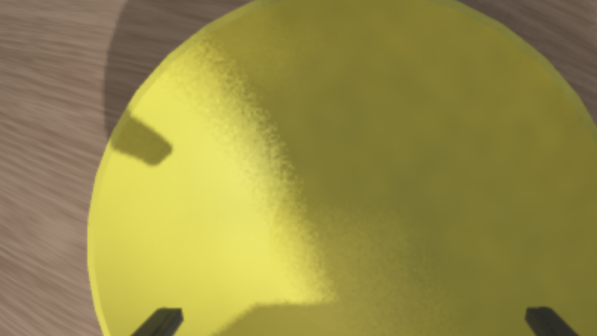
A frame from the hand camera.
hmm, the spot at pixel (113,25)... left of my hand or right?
Confirmed: left.
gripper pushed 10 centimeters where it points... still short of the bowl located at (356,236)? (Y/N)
N
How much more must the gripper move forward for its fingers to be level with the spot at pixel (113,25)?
94 millimeters in the pointing direction.
